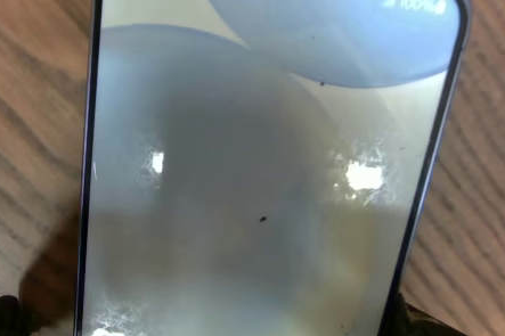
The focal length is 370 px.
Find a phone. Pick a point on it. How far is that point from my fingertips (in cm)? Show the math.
Where the fingertips would meet: pixel (202, 318), depth ≈ 9.5 cm
Phone: pixel (271, 83), depth ≈ 8.0 cm
Ahead = object depth − fingertip depth = 8.0 − 9.5 = -1.5 cm
Right of the fingertips ≈ 1.5 cm
Down from the fingertips ≈ -5.6 cm
Distance = √(ahead² + right² + down²) = √((-1.5)² + 1.5² + (-5.6)²) = 6.0 cm
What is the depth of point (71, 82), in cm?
8.7
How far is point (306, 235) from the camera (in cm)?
8.8
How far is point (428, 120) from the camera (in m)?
0.082
